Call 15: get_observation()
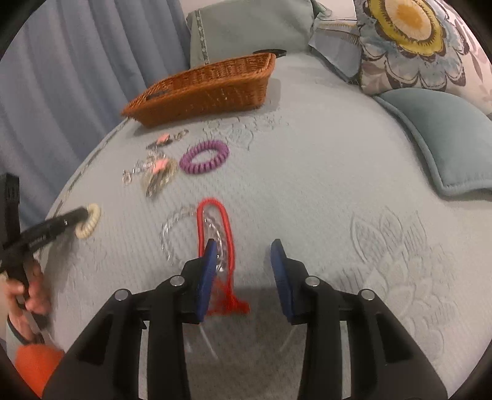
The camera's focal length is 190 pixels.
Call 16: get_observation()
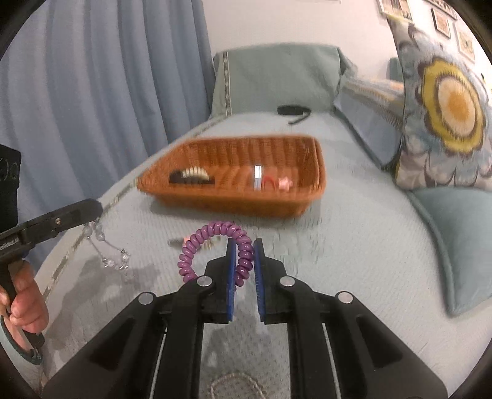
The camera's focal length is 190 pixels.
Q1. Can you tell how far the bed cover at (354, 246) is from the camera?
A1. approx. 21.0 cm

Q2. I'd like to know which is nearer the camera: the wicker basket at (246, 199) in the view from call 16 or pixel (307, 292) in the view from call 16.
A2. pixel (307, 292) in the view from call 16

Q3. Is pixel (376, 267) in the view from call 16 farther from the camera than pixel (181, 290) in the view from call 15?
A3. yes

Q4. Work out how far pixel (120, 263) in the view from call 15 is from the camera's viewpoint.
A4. approx. 14.4 cm

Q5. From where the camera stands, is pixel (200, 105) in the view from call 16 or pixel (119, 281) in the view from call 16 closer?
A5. pixel (119, 281) in the view from call 16

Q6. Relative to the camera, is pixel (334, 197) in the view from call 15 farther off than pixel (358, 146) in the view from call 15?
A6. no

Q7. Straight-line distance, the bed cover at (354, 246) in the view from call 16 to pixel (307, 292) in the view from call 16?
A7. approx. 18.0 cm

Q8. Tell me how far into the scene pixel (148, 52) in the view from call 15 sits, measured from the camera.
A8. approx. 63.6 cm

